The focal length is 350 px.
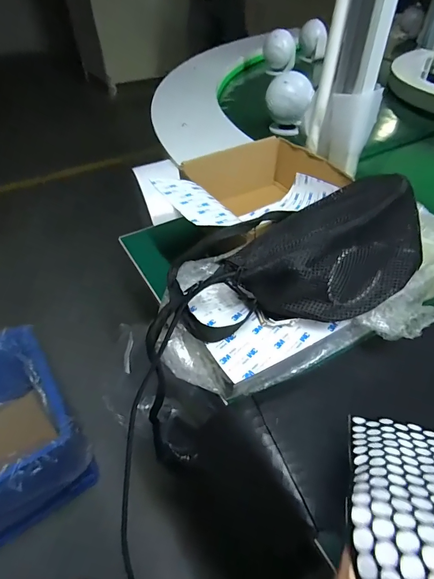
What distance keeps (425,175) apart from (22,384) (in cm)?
138.7

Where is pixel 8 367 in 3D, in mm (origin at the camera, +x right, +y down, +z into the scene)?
(-671, 251, 1117)

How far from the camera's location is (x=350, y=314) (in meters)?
0.354

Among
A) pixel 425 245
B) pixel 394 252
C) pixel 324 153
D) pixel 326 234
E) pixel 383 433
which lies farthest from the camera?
pixel 324 153

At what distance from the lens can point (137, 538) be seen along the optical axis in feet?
3.023

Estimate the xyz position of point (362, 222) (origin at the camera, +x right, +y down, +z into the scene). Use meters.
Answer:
(0.145, -0.066, 0.346)

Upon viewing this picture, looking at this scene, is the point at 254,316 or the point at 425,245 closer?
the point at 254,316

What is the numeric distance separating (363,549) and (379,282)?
255mm

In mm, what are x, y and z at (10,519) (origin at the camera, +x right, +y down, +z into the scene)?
(-493, 549, 830)

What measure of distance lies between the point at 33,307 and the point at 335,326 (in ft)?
6.441

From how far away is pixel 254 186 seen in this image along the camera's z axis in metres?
0.640

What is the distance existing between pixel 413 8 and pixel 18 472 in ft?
7.562

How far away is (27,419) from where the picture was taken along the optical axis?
3.863 ft

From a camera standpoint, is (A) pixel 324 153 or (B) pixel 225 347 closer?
(B) pixel 225 347

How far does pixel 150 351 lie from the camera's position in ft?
1.248

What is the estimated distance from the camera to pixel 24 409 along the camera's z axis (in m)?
1.178

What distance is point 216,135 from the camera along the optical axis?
899 mm

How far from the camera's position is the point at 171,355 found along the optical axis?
1.223 feet

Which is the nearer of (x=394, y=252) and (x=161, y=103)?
(x=394, y=252)

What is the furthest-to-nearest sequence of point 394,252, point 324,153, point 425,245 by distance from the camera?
point 324,153 → point 425,245 → point 394,252

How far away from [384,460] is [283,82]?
0.808 meters

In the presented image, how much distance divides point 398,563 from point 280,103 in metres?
0.831

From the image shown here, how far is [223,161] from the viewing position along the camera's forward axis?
1.912 feet
